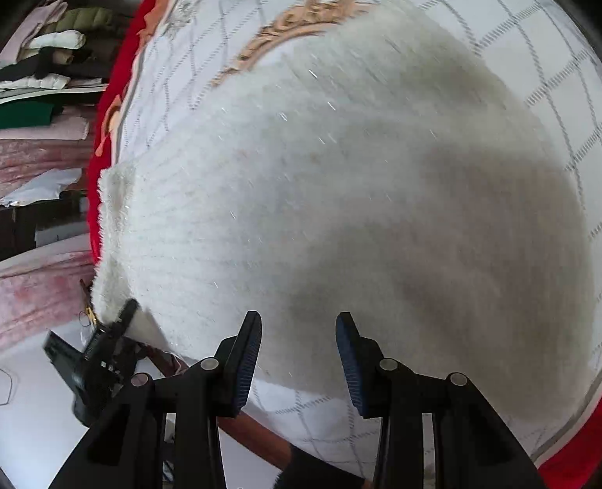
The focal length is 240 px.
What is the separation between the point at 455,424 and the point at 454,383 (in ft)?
0.061

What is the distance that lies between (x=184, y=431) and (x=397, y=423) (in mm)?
56

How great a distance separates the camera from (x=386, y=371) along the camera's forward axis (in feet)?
0.225

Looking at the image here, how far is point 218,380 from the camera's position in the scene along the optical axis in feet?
0.229

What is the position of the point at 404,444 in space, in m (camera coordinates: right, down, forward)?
(0.025, 0.048, 0.038)

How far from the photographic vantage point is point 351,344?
87 mm

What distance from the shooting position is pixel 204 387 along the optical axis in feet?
0.204

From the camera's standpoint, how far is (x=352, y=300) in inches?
5.62

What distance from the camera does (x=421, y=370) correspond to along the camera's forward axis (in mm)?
114

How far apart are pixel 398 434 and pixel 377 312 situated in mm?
97

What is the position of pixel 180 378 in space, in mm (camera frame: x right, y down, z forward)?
(-42, 46, 65)

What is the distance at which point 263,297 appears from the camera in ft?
0.559

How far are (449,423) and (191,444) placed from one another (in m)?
0.072

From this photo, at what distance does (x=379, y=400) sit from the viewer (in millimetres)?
59

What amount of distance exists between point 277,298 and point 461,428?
5.52 inches

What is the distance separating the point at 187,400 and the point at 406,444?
62 mm

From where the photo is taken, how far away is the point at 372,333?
5.33 inches

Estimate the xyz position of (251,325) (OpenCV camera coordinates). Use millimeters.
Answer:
(-23, 37, 106)
